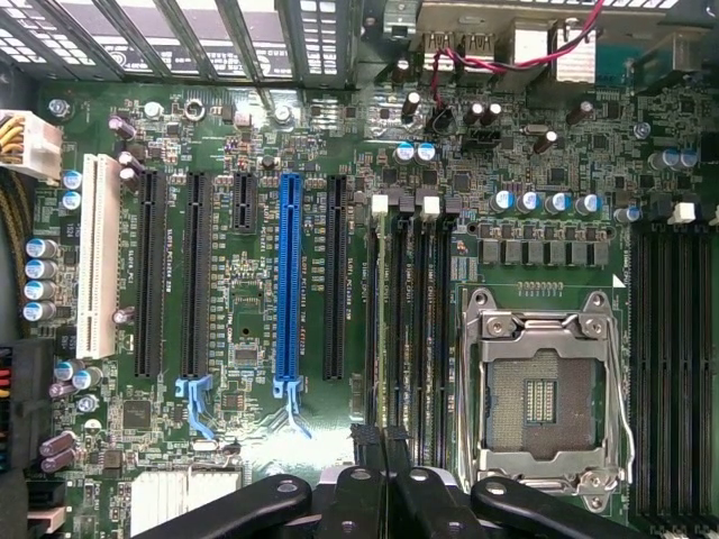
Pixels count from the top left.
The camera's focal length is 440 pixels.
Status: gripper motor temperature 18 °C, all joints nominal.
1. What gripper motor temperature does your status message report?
The status message reports a gripper motor temperature of 18 °C.
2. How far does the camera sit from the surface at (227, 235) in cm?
20.0 cm, roughly.
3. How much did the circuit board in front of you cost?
I can't tell what the board cost from the photo.
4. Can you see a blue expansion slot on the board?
Yes, there is a long blue slot among the black ones.
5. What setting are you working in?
Inside an open computer case
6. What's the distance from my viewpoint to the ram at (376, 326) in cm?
I'd estimate 19.9 cm.
